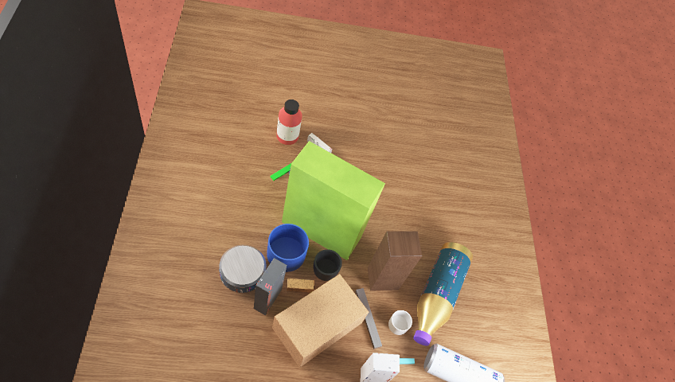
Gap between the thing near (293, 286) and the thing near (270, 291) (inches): 0.4
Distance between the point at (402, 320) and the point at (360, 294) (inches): 3.6
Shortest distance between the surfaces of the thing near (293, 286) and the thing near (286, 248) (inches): 0.8
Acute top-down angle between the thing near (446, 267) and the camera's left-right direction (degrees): 64
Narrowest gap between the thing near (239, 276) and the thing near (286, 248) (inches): 0.4
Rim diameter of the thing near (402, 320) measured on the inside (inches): 1.4
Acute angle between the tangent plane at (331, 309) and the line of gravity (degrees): 90
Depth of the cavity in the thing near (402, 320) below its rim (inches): 1.0
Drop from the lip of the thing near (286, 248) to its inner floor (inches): 2.1
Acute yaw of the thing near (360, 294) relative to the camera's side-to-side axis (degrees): 74
